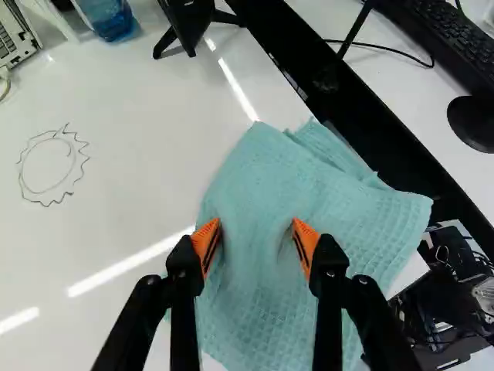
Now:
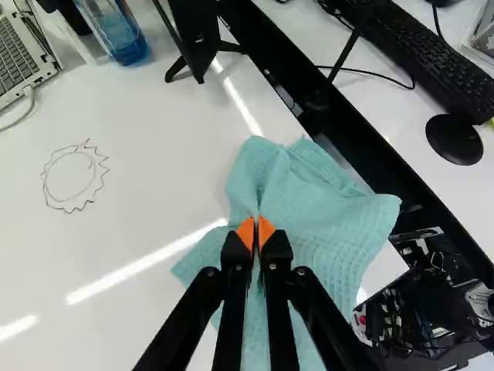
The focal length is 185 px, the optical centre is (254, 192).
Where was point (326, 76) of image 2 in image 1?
[336, 51]
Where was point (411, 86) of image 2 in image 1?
[429, 63]
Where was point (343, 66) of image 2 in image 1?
[355, 40]
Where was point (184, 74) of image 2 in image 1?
[175, 50]
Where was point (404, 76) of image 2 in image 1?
[421, 52]
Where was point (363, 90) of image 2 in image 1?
[377, 68]
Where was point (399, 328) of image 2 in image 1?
[402, 322]
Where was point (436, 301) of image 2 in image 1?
[440, 296]
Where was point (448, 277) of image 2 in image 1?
[454, 272]
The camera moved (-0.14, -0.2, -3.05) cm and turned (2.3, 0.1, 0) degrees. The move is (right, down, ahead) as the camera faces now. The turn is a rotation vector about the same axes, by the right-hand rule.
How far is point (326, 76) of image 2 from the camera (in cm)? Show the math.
Match in image 1: (336, 51)
Lens distortion: small
Corrected for the turn = (336, 51) rotated by (-2.3, -0.1, 0) degrees = (333, 62)
Disparity in y = 62 - 76 = -14 px
Pixels from centre = 62 - 192 = -130 px
Depth = (focal length · move down - pixels from centre · move ahead) / disparity = (185 · (-0.2) - (-130) · (-3.05)) / (-14) = (-37 - 396.5) / (-14) = -433.5 / (-14) = 31.0 cm
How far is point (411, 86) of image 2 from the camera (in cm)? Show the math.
Match in image 1: (429, 63)
Lens distortion: too large to triangulate
Estimated depth ≈ 30.7 cm
